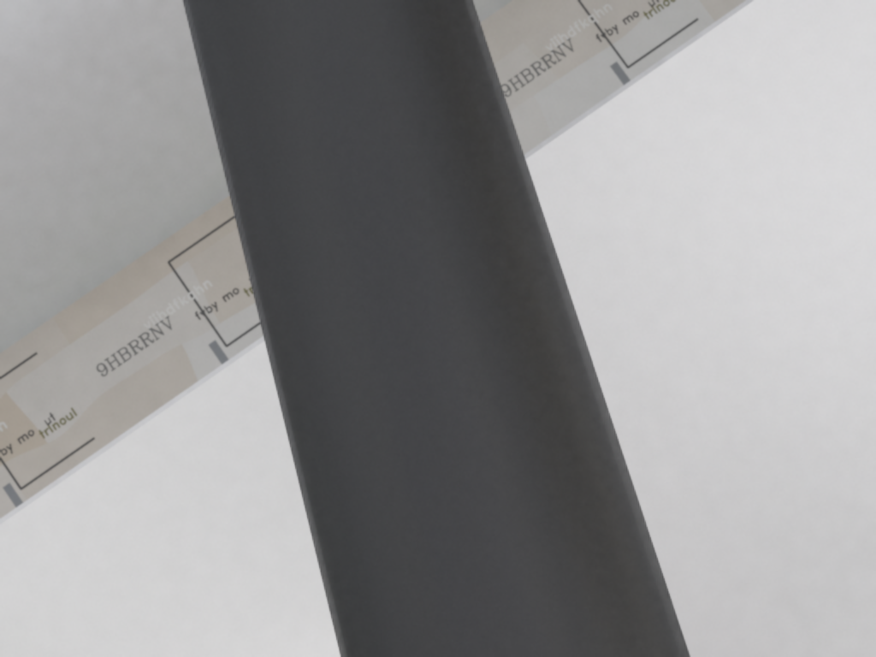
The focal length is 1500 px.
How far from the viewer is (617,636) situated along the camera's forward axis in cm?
30.1

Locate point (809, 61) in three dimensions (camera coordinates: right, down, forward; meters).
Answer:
(0.135, -0.097, 0.545)

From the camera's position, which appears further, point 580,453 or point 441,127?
point 441,127

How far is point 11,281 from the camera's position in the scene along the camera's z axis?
1.113 m

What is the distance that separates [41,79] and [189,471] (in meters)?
0.367

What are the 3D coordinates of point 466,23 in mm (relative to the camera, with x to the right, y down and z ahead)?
(7, -75, 372)

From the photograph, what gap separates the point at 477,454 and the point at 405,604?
0.112 ft

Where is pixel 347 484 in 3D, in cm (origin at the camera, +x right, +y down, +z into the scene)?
(-1.9, 3.3, 32.0)

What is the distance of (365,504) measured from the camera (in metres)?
0.316

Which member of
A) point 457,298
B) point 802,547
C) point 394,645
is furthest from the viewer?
point 802,547

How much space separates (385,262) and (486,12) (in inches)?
38.83

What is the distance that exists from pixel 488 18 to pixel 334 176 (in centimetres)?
99.0

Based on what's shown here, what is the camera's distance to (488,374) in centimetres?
32.0

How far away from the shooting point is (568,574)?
11.97 inches

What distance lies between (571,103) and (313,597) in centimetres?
83.1

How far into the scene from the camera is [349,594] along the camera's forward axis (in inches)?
12.56

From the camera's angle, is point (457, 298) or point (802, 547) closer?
point (457, 298)

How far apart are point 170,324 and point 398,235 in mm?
969

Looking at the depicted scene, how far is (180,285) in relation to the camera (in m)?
1.279

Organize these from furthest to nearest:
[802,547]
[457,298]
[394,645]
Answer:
[802,547] > [457,298] > [394,645]

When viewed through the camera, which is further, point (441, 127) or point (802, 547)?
point (802, 547)

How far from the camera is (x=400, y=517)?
1.021ft

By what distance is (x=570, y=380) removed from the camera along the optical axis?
13.02 inches
